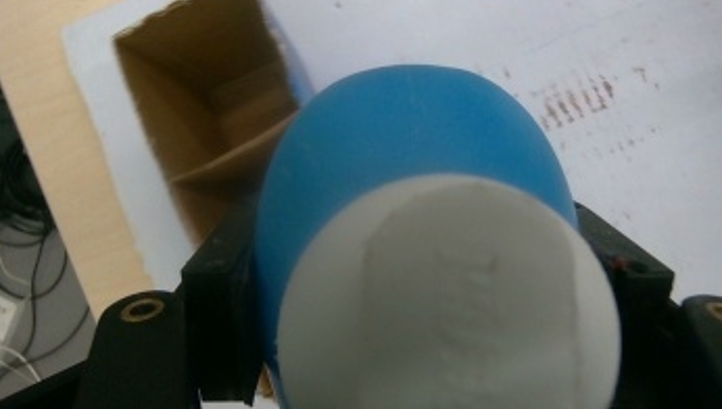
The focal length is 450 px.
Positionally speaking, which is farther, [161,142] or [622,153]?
[622,153]

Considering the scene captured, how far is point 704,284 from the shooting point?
1.376ft

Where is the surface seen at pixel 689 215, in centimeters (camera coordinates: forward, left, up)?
(41.9, -30.5, -1.0)

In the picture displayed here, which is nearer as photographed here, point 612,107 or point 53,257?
point 612,107

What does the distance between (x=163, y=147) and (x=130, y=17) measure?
24.6 cm

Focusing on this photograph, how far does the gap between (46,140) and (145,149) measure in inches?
4.75

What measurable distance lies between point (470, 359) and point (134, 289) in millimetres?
503

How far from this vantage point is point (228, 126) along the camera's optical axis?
0.44 meters

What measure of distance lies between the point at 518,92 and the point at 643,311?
38.5 cm

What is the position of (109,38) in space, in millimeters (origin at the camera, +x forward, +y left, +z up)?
(458, 261, 172)

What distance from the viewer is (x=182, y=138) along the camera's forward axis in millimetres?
333

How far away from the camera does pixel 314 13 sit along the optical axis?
1.429ft

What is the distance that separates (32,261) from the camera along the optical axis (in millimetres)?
1202

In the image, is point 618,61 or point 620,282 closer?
point 620,282

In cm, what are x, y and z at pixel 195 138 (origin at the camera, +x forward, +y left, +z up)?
(35.8, 13.3, 5.3)

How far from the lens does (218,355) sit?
75 millimetres

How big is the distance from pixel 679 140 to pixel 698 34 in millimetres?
100

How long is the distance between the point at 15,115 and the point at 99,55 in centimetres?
12.3

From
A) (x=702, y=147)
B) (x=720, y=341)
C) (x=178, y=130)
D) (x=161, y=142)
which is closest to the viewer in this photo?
(x=720, y=341)

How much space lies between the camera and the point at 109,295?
1.595ft

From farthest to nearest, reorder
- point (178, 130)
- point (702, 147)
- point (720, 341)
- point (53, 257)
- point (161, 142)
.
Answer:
point (53, 257) > point (702, 147) > point (178, 130) > point (161, 142) > point (720, 341)

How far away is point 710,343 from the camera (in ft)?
0.20

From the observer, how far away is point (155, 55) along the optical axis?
0.33 metres
